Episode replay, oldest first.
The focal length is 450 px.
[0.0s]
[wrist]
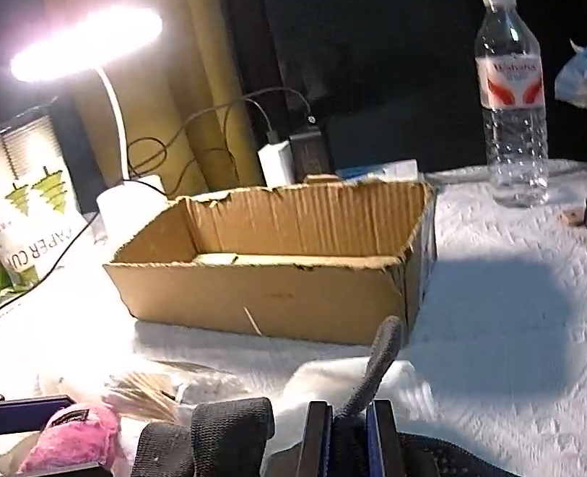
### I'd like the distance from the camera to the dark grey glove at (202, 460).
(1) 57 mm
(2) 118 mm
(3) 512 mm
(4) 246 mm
2

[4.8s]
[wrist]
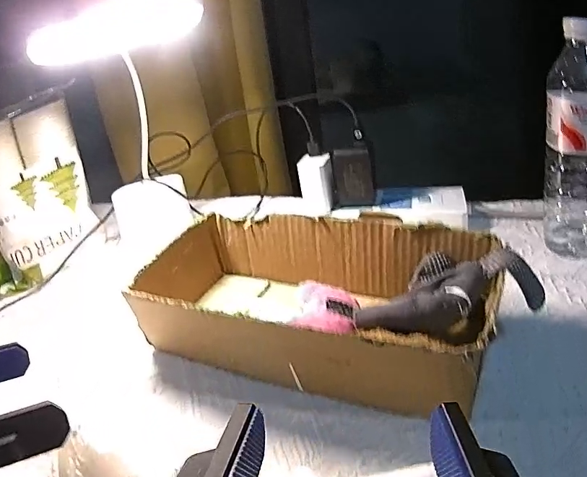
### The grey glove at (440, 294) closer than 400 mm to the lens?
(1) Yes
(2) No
1

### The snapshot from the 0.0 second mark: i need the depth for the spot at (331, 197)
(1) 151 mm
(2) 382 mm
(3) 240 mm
2

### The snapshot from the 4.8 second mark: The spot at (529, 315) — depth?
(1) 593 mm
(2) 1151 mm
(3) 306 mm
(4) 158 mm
3

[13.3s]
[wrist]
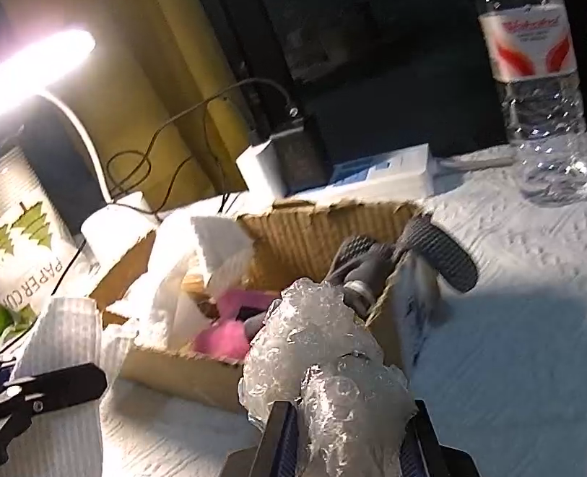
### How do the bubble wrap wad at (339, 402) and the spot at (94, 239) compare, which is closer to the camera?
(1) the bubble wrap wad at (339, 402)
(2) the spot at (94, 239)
1

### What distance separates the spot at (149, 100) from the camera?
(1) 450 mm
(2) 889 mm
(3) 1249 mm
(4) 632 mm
4

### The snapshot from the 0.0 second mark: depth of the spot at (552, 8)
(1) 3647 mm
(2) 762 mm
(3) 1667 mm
2

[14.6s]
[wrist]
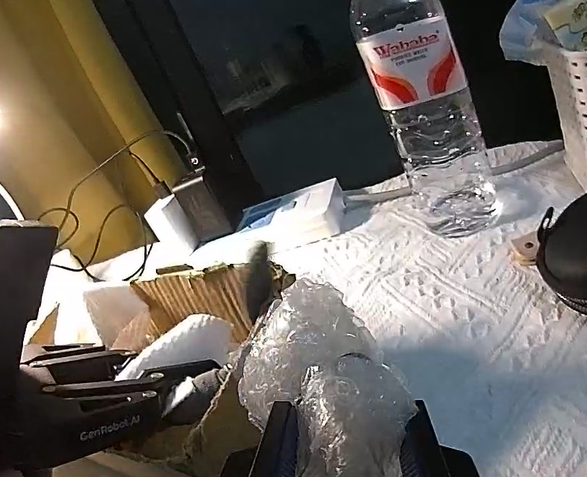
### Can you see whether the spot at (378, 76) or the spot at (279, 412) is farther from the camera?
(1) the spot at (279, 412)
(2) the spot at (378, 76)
2

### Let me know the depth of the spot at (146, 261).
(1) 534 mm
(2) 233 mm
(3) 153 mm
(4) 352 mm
1

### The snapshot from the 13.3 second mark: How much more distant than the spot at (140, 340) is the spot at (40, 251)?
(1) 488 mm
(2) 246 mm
2

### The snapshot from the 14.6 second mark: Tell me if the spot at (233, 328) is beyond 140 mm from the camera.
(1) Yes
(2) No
1

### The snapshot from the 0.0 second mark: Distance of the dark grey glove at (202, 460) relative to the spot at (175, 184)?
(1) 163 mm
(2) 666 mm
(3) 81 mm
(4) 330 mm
2

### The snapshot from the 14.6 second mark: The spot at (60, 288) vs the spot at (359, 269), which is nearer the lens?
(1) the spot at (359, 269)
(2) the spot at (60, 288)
1

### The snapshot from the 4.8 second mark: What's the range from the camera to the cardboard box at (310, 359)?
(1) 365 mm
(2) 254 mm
2

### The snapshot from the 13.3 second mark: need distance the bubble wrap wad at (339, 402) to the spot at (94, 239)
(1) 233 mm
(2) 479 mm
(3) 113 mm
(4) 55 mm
2

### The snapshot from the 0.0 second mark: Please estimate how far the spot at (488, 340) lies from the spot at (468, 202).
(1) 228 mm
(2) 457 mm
1

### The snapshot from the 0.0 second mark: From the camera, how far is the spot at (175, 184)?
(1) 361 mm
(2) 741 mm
2

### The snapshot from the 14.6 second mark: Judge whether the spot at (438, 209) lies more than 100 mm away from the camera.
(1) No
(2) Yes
2

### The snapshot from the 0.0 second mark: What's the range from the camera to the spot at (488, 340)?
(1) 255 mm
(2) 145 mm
1

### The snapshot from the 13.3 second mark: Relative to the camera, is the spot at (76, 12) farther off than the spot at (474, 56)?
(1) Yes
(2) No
2

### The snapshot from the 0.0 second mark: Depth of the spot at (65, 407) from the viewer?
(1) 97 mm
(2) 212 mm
2

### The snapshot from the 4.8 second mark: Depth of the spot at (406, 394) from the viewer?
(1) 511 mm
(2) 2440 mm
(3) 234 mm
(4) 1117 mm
3

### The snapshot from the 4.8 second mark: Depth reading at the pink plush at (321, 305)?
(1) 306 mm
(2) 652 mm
1

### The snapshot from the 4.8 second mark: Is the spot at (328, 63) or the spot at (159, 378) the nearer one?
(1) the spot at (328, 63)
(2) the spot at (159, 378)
2

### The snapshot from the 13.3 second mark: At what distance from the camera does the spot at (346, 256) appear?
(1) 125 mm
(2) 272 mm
2

